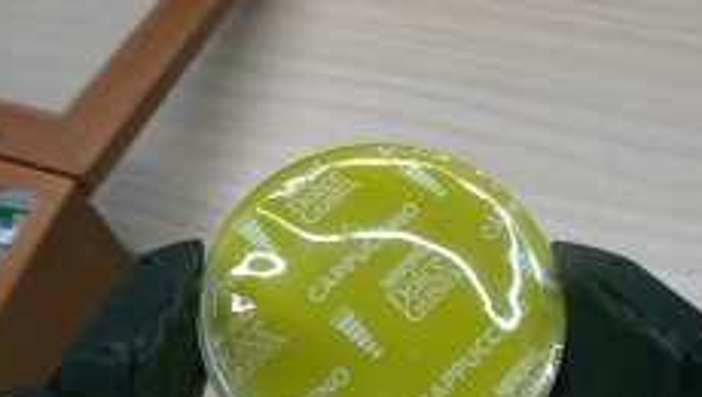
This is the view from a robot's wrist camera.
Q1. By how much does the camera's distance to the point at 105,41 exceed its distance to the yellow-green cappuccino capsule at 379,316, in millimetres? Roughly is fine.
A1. around 177 mm

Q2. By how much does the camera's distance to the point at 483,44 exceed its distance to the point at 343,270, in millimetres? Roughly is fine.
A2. around 163 mm

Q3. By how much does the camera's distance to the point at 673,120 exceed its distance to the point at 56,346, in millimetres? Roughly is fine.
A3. around 56 mm

